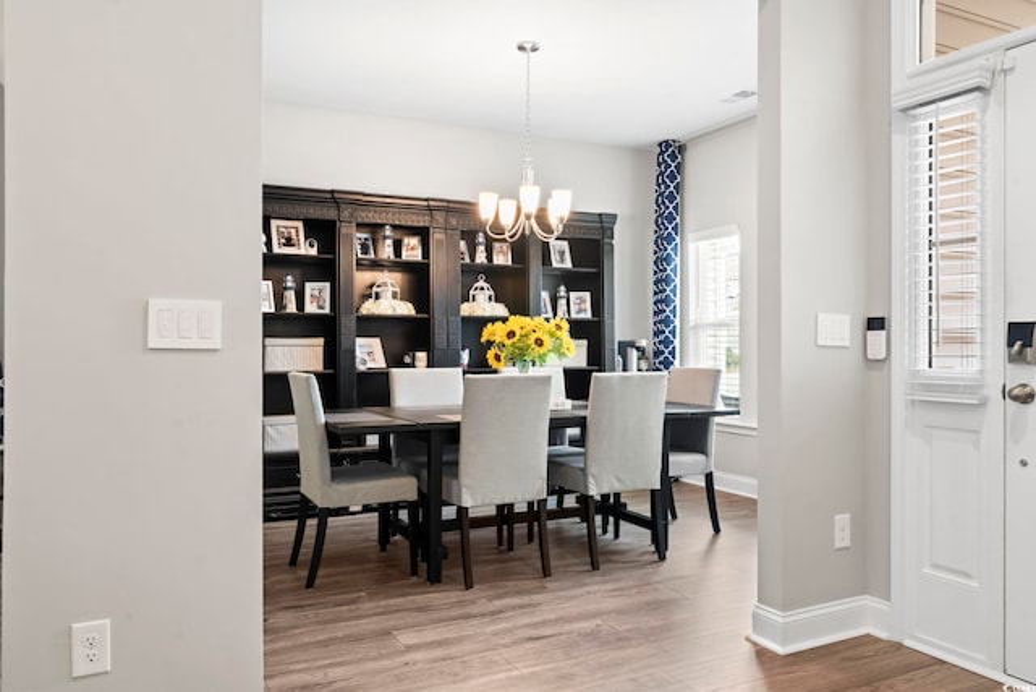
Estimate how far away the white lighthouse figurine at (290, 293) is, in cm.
574.2
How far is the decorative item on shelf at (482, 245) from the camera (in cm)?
636.7
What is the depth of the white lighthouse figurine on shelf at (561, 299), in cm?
676.6
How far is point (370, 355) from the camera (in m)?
6.047
